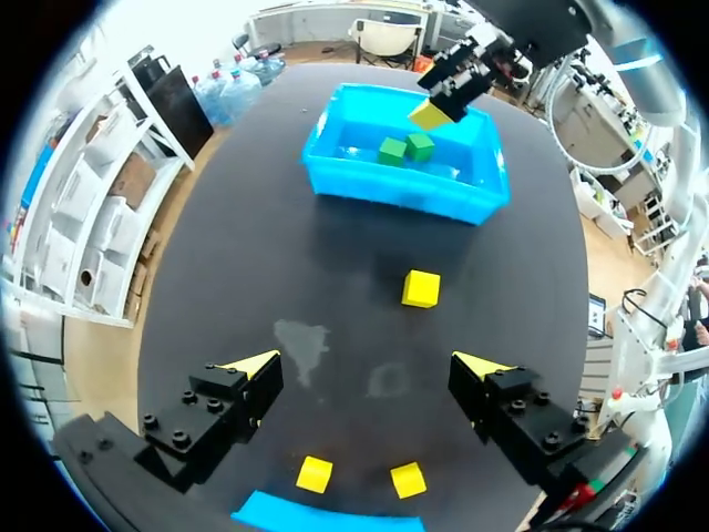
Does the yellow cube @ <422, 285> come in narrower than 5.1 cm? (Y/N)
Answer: Y
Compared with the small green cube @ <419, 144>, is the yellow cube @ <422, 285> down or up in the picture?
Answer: down
